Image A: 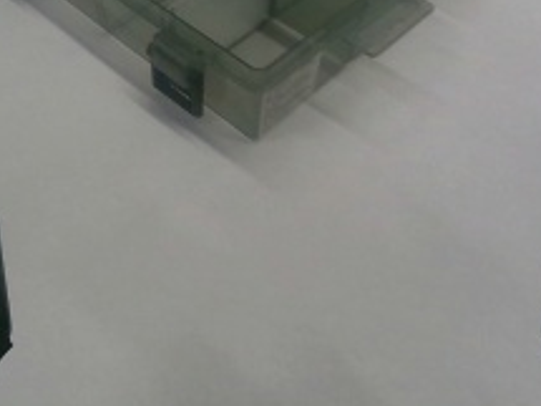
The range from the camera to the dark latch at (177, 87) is 22 centimetres.
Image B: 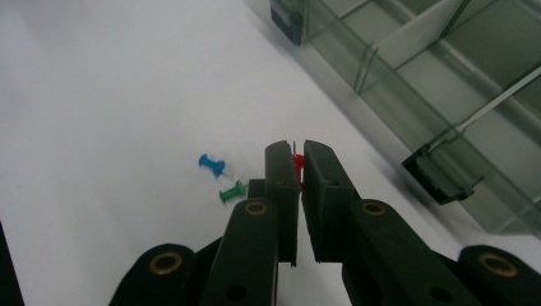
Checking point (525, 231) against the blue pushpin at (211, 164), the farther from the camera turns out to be the blue pushpin at (211, 164).
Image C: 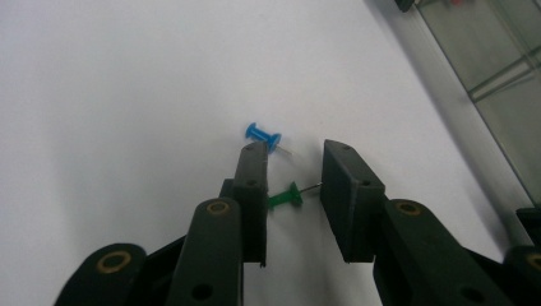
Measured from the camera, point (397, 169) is 11 centimetres away.
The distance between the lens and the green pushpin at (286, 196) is 11 centimetres.
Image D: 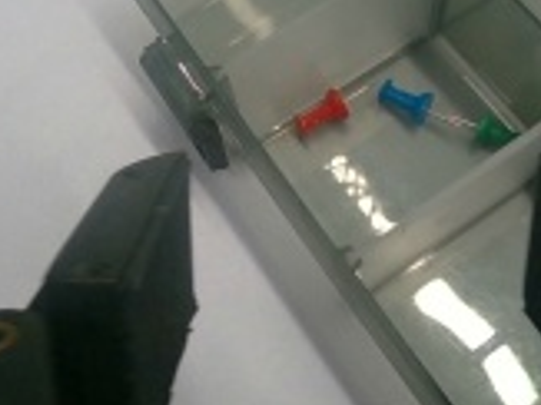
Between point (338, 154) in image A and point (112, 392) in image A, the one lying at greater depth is point (338, 154) in image A.
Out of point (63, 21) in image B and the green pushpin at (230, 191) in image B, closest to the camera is the green pushpin at (230, 191) in image B.
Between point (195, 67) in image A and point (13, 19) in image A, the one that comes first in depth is point (195, 67) in image A.
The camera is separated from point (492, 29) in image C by 11 centimetres.
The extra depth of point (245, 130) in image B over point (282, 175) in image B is 8 centimetres.
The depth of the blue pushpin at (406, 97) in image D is 18 centimetres.
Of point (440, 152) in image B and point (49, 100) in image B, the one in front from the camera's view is point (440, 152) in image B.
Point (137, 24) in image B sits 19 centimetres from the camera.
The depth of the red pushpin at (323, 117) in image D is 18 centimetres.
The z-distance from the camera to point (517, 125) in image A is 24 centimetres.
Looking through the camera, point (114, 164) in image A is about 22 centimetres away.
